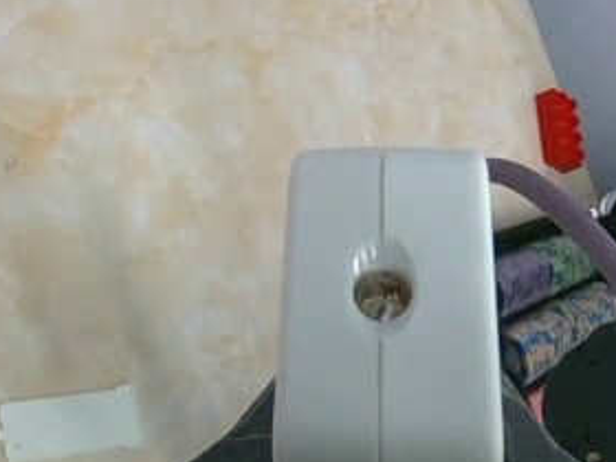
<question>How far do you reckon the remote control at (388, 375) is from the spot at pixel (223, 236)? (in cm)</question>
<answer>About 40.4 cm.</answer>
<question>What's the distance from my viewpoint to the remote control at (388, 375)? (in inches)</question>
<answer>About 3.5 in.</answer>
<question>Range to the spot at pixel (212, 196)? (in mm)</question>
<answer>About 491 mm.</answer>
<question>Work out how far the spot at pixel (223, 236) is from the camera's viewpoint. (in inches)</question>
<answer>About 19.3 in.</answer>
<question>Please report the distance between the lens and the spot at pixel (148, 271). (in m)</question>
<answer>About 0.448 m.</answer>
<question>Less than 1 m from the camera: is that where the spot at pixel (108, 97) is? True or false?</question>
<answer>True.</answer>
